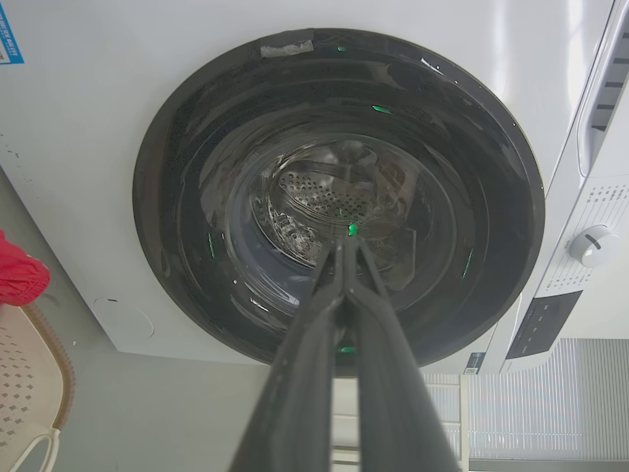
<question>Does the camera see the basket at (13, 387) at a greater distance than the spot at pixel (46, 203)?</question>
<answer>no</answer>
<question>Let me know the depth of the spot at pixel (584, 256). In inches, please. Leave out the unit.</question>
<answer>16.0</answer>
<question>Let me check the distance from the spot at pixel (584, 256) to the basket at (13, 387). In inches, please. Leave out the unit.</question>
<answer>30.3</answer>
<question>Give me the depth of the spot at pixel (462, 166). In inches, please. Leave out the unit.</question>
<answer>13.1</answer>
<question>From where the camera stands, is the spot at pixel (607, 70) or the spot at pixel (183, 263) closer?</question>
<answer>spot at pixel (607, 70)</answer>
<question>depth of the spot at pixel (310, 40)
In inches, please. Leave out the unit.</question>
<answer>11.5</answer>
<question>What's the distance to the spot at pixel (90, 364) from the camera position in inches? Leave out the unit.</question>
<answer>25.1</answer>
